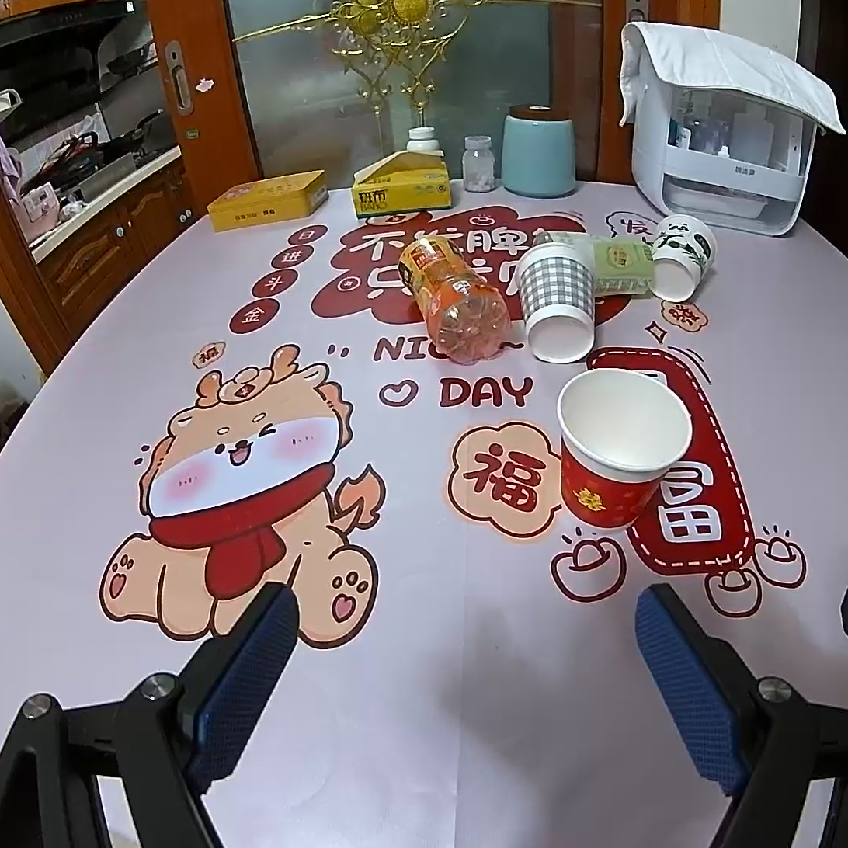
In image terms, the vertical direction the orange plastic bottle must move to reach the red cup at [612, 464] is down.
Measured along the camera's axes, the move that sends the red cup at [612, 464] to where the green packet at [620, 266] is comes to 8 cm right, 18 cm up and 18 cm forward.
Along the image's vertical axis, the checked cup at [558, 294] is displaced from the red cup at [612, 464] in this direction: up.
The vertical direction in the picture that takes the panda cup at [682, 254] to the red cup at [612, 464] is down.
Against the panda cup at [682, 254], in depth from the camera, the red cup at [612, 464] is closer.
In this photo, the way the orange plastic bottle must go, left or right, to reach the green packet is right.
